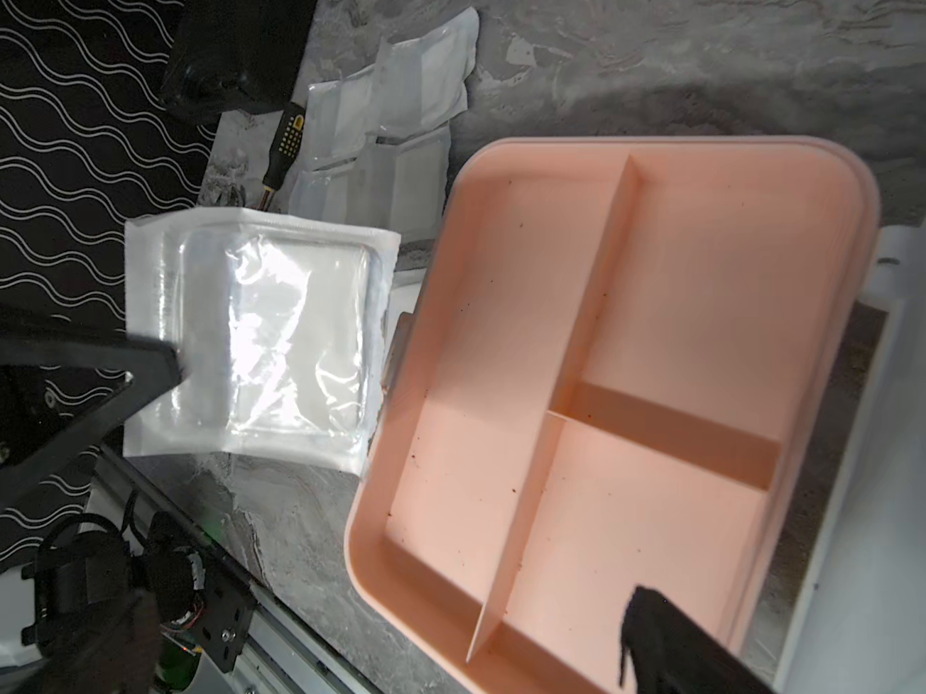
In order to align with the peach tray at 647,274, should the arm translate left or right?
Right for the peach tray at 647,274.
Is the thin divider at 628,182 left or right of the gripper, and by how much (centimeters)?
That's 9.8 centimeters right.
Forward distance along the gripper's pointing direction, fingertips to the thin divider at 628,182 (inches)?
Around 6.0 inches to go.
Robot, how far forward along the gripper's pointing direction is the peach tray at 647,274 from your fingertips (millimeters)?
Looks like 132 millimeters.
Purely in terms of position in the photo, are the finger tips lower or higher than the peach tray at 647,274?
In the photo, the finger tips appear lower than the peach tray at 647,274.
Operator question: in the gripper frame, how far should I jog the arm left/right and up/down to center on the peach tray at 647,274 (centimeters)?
Shift 10.5 centimeters right and 2.4 centimeters up.
